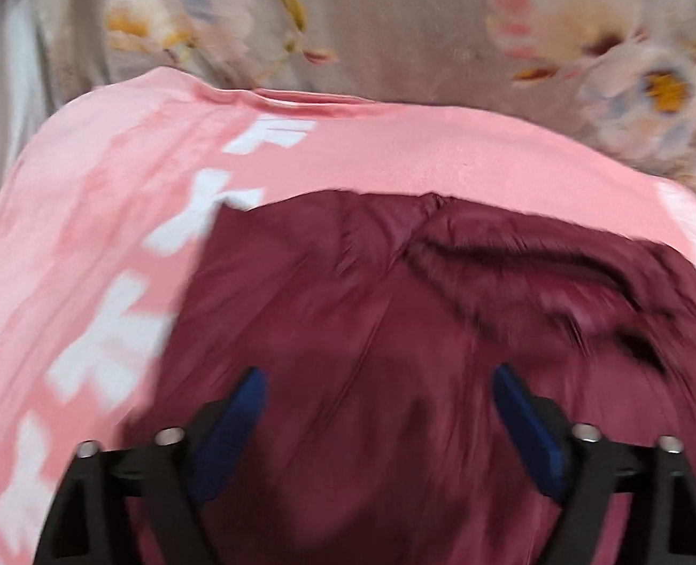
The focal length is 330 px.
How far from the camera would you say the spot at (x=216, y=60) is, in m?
That's 0.365 metres.

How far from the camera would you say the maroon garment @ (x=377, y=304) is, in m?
That's 0.197 metres.

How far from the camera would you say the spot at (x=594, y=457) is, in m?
That's 0.053 metres.

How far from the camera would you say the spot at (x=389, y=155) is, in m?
That's 0.313 metres.

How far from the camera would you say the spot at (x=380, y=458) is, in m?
That's 0.139 metres.

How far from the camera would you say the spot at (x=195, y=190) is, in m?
That's 0.301 metres.

